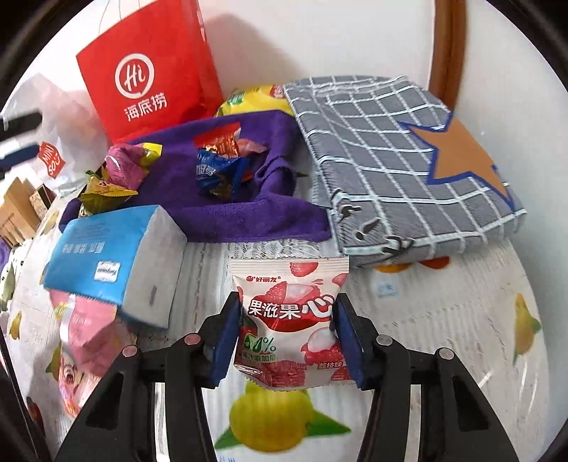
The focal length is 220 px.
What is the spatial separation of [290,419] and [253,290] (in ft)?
0.294

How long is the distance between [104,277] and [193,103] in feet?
0.950

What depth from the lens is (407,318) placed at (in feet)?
0.450

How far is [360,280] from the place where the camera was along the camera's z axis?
16.0 centimetres

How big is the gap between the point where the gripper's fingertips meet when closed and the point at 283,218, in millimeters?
70

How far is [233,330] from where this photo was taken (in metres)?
0.092

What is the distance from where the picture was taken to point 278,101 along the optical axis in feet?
0.989

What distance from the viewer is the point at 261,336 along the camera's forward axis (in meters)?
0.097

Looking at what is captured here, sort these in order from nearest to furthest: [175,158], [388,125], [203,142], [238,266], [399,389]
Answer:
[399,389]
[238,266]
[203,142]
[388,125]
[175,158]

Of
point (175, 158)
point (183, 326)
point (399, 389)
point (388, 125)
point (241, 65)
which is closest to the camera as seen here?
point (399, 389)

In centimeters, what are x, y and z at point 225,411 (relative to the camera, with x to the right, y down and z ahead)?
(-4.2, 11.3, 10.9)

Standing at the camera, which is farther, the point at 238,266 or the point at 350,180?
the point at 350,180

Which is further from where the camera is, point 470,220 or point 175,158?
point 175,158

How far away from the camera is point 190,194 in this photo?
0.749 ft

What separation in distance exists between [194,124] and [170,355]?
1.106 ft

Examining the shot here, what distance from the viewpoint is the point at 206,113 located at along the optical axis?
0.293 metres

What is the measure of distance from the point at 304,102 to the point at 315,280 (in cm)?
22.4

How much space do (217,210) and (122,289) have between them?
0.093 m

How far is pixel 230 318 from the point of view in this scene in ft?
0.301

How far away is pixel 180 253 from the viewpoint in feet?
0.585

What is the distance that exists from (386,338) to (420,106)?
13.55 inches

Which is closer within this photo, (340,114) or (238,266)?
(238,266)

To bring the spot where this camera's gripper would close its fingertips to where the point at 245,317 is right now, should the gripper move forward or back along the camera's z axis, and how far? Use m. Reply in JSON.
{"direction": "back", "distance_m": 0.027}

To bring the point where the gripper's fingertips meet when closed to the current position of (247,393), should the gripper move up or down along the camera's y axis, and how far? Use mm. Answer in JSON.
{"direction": "down", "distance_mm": 63}

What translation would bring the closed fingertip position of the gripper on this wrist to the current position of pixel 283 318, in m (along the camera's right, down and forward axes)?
(-0.004, 0.000, -0.030)

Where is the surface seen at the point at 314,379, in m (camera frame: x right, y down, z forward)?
(0.013, 0.068, 0.092)

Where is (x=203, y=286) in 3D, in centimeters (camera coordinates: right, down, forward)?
(-6.9, 3.6, 16.6)
